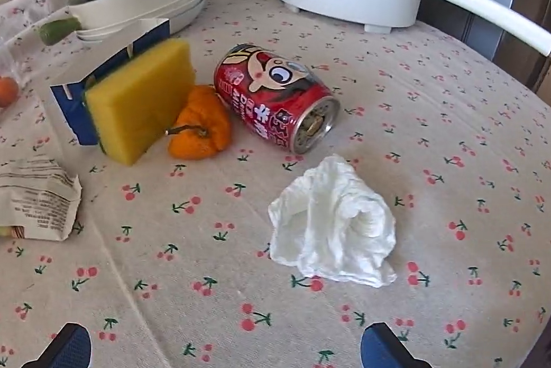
### The yellow sponge gets reached by a sideways scan starting at the image centre if the scan goes which way, right or left?
A: left B: right
A

### Want the yellow sponge farther from the image centre? Push it from which side, right or left?
A: left B: right
B

